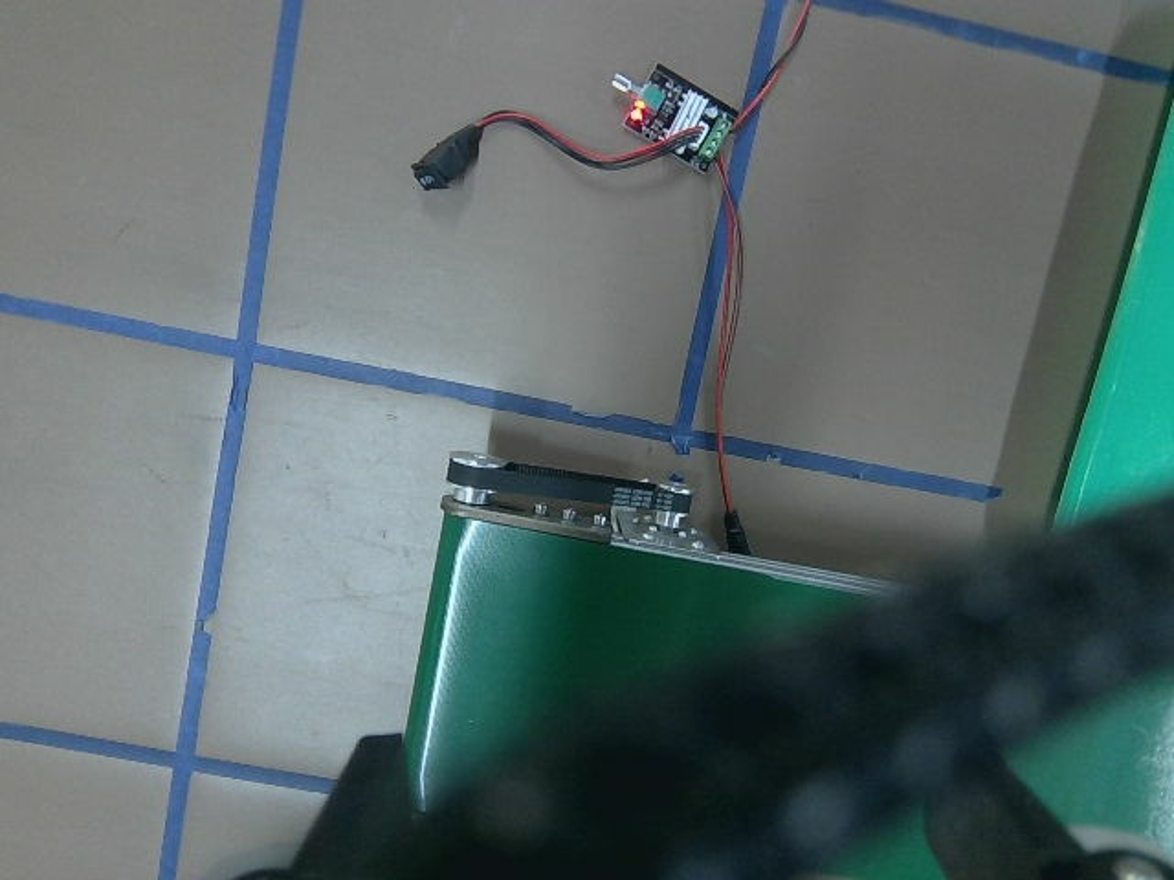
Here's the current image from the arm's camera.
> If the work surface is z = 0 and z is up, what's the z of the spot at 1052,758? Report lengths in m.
0.073
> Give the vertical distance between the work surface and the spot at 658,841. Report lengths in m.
0.338
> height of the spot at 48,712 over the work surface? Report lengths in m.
0.000
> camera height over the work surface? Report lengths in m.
0.463
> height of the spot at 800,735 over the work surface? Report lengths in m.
0.321
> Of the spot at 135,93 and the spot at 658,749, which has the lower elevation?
spot at 135,93
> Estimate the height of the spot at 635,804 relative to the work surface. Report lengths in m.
0.335
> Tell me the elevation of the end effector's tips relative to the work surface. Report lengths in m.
0.313
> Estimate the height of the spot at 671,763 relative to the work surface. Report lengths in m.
0.325
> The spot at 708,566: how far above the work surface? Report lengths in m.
0.071
